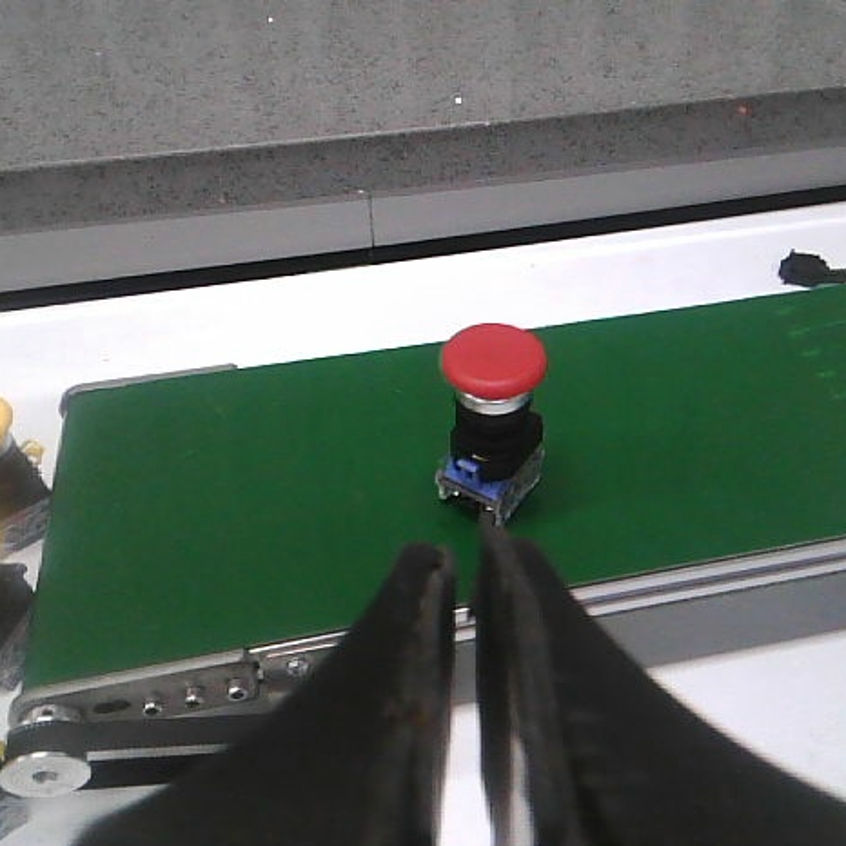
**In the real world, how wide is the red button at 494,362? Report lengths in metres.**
0.04m.

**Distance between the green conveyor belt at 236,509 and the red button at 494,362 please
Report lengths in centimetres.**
13cm.

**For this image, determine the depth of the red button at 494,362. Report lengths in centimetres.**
31cm.

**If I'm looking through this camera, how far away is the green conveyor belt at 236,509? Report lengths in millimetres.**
362mm.

